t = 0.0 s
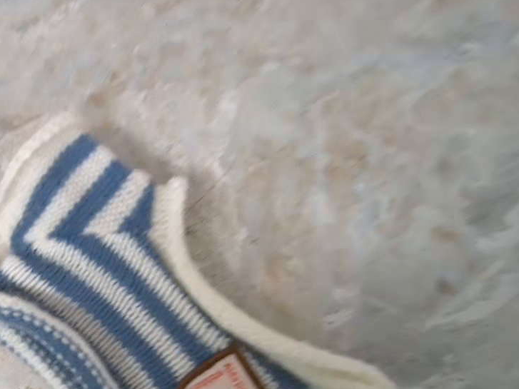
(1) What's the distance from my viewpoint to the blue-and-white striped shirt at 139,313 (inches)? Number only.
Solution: 6.6
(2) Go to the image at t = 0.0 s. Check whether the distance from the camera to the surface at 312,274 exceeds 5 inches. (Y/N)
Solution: Y
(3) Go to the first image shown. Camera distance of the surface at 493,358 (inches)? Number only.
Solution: 7.5
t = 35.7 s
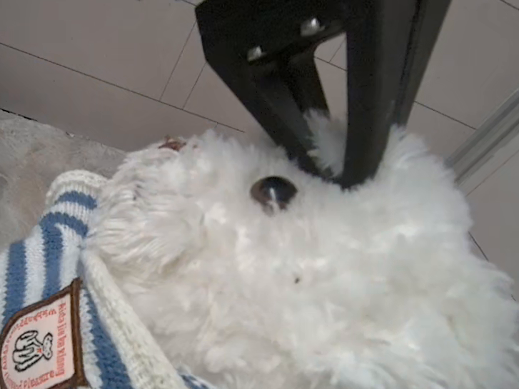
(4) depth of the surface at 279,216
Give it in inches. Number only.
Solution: 6.4
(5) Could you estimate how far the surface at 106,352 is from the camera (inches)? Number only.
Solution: 4.8
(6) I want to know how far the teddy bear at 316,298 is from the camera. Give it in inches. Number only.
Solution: 5.8
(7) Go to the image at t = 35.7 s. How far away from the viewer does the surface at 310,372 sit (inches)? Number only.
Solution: 5.4
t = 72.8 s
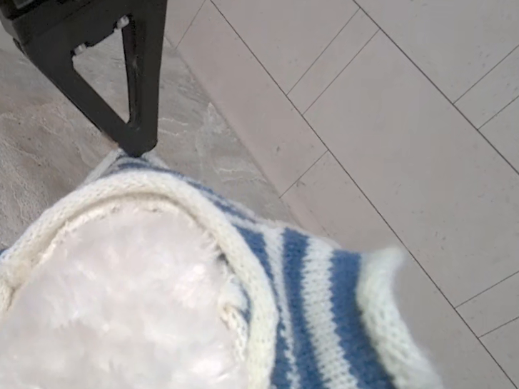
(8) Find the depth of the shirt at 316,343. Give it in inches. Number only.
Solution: 5.0
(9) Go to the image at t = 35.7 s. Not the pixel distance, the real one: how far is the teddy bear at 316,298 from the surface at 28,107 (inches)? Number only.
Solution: 25.0
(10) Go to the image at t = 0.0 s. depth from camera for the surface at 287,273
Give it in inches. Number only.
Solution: 7.6
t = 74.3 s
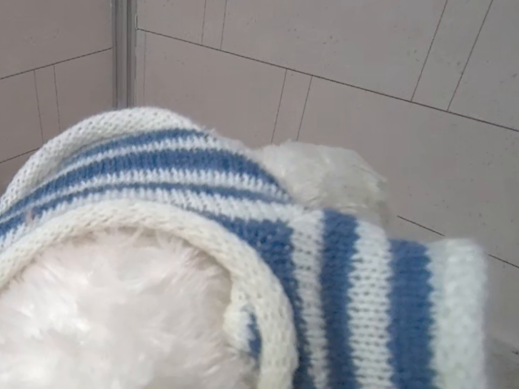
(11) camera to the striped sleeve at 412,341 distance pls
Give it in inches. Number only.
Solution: 4.3
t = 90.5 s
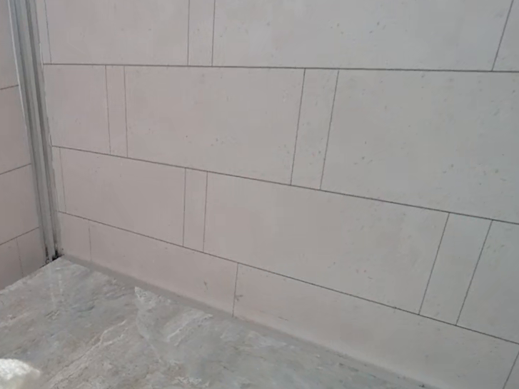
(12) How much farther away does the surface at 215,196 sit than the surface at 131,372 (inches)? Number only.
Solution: 5.7
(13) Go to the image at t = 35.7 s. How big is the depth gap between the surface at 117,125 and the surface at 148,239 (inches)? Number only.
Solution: 22.8
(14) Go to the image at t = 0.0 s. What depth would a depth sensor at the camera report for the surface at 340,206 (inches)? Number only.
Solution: 7.9
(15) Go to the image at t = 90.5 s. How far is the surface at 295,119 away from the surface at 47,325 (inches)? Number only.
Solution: 17.2
